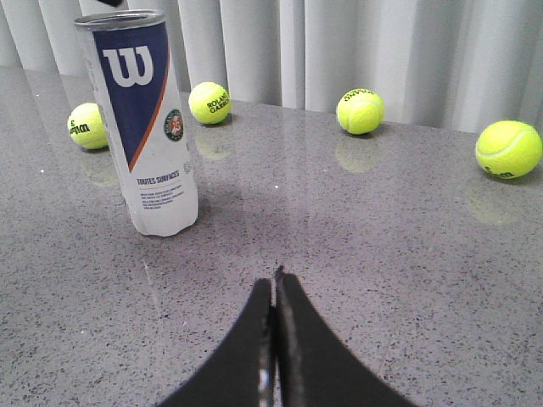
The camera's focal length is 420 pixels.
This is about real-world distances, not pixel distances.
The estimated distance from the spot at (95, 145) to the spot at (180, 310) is 15in.
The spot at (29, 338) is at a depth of 13in.
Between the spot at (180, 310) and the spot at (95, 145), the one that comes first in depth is the spot at (180, 310).
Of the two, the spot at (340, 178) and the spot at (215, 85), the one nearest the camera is the spot at (340, 178).
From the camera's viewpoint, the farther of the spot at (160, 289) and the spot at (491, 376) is the spot at (160, 289).
